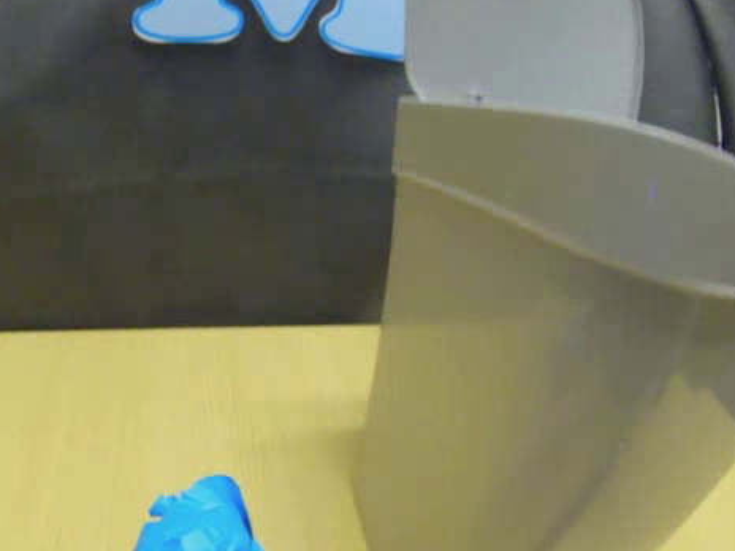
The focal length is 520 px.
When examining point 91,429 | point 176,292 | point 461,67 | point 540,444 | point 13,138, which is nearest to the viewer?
point 540,444

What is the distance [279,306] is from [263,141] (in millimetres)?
236

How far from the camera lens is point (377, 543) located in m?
0.300

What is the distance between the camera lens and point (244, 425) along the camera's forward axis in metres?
0.427

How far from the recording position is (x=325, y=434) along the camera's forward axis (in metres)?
0.438

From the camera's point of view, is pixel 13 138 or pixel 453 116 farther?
pixel 13 138

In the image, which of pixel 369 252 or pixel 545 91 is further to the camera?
pixel 369 252

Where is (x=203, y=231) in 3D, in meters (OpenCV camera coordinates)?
(-0.188, -0.061, 0.571)

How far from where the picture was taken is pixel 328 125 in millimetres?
591

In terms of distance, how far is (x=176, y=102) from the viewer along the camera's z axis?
0.511 m

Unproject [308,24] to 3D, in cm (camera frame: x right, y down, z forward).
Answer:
(-4.1, -34.2, 54.2)

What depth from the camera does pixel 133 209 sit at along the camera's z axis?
1.735ft

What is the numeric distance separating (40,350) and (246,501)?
1.097 feet

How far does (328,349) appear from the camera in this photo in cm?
59.9

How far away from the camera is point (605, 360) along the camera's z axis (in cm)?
15.7

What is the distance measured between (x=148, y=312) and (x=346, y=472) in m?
0.343

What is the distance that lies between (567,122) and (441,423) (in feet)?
0.548

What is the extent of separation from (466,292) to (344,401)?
1.014 feet

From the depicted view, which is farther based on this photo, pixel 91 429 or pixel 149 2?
pixel 149 2

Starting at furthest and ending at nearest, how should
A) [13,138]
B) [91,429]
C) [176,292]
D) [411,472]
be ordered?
[176,292] → [13,138] → [91,429] → [411,472]

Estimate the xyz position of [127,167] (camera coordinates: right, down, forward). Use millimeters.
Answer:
(-256, -147, 511)

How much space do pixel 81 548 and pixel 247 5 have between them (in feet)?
2.055

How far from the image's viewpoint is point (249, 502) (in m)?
0.334
